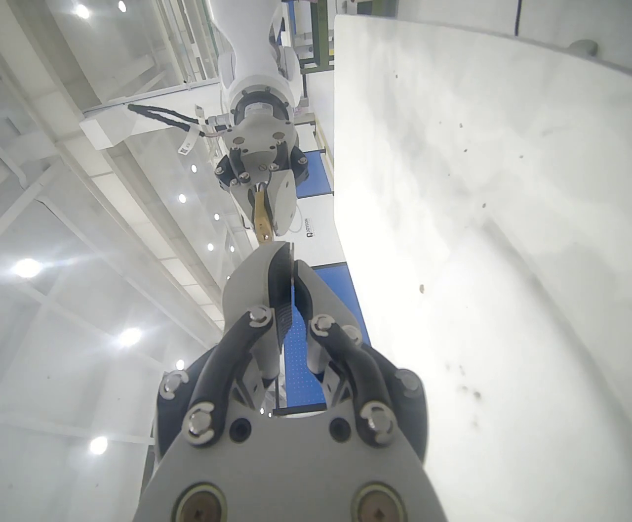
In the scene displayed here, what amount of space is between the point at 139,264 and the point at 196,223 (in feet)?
4.709

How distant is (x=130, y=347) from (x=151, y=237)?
6.169 ft

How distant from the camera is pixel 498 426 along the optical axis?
177 mm

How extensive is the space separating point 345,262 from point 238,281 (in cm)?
279.3

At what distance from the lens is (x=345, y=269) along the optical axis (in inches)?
109.26

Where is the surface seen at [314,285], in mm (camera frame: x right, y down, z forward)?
(7, 10, 108)

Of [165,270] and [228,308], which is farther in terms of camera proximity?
[165,270]

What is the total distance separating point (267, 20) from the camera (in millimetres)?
235

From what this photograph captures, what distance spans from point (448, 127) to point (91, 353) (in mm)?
4478

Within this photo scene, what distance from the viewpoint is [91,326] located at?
3213 mm

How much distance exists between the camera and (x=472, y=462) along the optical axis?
8.36 inches

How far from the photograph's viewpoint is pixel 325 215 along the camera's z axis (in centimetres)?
343.3

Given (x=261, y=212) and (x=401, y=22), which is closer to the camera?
(x=261, y=212)

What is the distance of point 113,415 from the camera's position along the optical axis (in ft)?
10.833

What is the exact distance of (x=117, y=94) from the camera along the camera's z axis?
334.3cm

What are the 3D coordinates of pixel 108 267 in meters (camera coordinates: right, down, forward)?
(-2.955, 0.056, 3.548)

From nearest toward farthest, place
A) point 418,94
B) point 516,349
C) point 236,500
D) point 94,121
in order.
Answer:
point 236,500
point 516,349
point 418,94
point 94,121

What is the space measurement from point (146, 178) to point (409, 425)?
4.990 m

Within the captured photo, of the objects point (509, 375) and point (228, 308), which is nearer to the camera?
point (228, 308)

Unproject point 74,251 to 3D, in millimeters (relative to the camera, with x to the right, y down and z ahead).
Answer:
(-3121, -170, 3122)

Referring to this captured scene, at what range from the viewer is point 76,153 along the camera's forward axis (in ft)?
9.904

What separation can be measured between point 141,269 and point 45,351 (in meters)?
1.765

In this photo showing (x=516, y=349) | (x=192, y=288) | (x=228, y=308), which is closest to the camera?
(x=228, y=308)
